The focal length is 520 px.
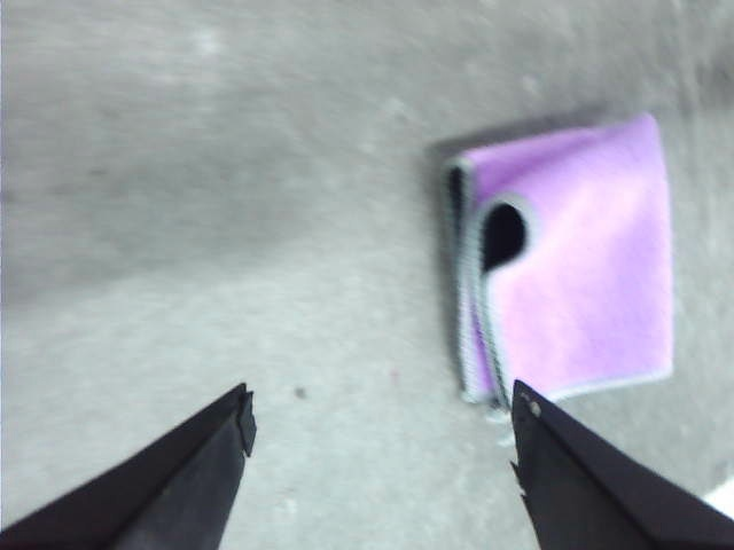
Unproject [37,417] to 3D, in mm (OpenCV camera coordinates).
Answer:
(-118, 49, 180)

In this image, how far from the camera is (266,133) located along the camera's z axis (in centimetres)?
20.4

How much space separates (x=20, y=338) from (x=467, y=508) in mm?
208

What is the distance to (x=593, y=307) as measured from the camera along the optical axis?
0.271 m

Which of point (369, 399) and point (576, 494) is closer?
point (576, 494)

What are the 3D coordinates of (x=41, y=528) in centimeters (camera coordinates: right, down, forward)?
(-4.6, 3.4, 7.0)

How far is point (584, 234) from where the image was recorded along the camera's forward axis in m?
0.259

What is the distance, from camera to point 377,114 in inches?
8.76

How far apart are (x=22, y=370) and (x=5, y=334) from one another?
1.4 centimetres

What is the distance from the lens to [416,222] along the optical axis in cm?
23.5

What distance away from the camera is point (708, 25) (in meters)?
0.301

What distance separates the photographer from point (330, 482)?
0.228 metres

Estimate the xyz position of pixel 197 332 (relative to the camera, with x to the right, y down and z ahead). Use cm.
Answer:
(-7.0, 2.2, 19.9)

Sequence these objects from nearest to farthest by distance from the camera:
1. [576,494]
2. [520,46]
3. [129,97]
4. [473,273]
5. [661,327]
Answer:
[576,494]
[129,97]
[473,273]
[520,46]
[661,327]

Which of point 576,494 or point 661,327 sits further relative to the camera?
point 661,327

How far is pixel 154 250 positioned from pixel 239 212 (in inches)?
1.32

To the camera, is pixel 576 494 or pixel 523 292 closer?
pixel 576 494

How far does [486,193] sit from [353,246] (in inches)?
2.42

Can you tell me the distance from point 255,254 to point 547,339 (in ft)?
0.484

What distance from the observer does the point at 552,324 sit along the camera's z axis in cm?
25.9

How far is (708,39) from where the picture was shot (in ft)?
0.991

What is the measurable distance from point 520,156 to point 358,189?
0.239 ft

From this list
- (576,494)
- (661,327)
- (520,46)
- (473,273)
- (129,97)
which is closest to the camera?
(576,494)
